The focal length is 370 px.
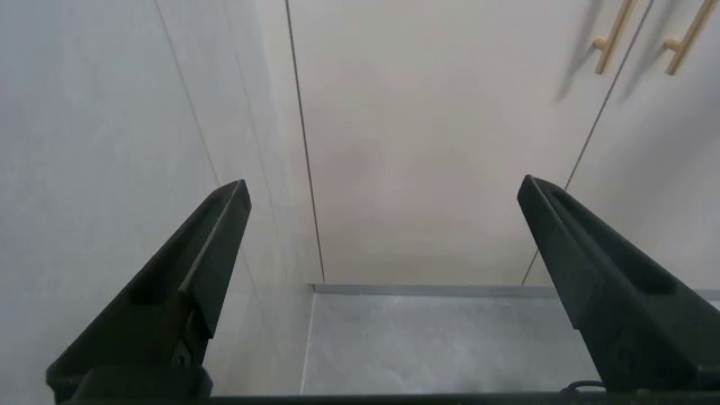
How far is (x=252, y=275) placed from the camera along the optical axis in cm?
40.6

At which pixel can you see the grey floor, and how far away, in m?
[426,349], 0.717 m

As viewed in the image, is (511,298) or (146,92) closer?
(146,92)

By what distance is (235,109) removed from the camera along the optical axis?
0.355 metres

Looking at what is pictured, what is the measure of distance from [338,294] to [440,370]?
0.255 m

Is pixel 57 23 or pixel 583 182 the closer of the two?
pixel 57 23

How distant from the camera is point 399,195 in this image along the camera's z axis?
57.8 cm

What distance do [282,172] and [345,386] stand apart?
419mm

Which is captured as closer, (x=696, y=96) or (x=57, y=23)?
(x=57, y=23)

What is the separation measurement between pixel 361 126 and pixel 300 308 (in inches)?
13.88

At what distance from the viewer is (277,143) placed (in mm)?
494

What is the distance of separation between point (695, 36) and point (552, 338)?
55.5cm

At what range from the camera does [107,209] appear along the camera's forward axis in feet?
0.643

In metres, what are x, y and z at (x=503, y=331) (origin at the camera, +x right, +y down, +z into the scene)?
(0.290, 0.251, 0.738)

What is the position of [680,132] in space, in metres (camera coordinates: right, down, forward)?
(0.444, -0.103, 0.505)

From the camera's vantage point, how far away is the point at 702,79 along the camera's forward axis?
45.4cm

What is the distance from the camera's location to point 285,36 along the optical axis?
0.421m

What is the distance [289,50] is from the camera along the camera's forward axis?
0.432 m
